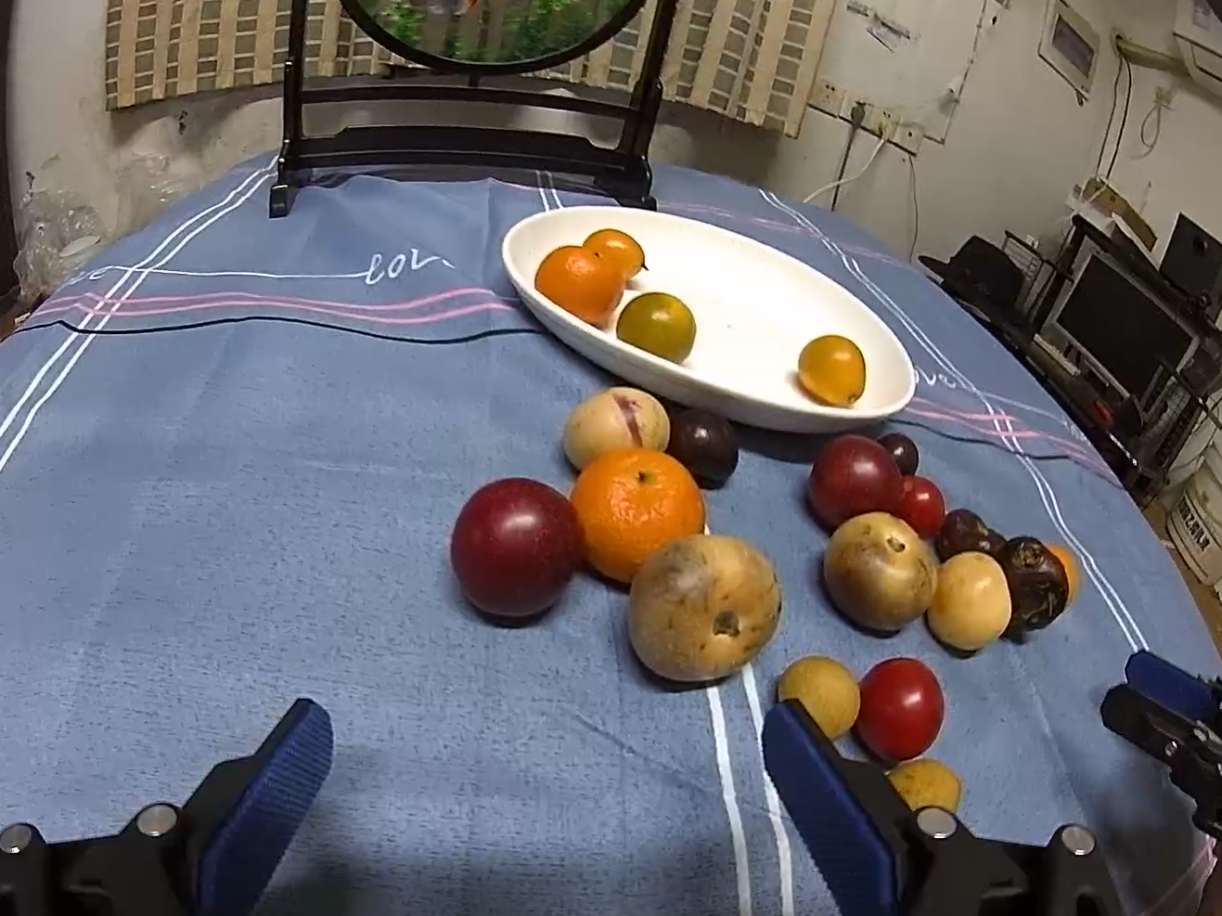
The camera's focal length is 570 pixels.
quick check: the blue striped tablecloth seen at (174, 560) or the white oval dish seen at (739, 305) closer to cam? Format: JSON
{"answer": "blue striped tablecloth"}
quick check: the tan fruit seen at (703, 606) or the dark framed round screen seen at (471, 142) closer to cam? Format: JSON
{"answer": "tan fruit"}
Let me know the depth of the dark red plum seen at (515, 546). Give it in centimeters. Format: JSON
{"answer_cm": 15.0}
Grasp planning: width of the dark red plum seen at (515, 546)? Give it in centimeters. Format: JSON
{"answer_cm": 3.6}
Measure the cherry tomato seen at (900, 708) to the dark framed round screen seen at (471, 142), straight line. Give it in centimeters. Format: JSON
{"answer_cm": 56.1}
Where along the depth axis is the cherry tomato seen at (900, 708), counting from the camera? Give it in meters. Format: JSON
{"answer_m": 0.139}
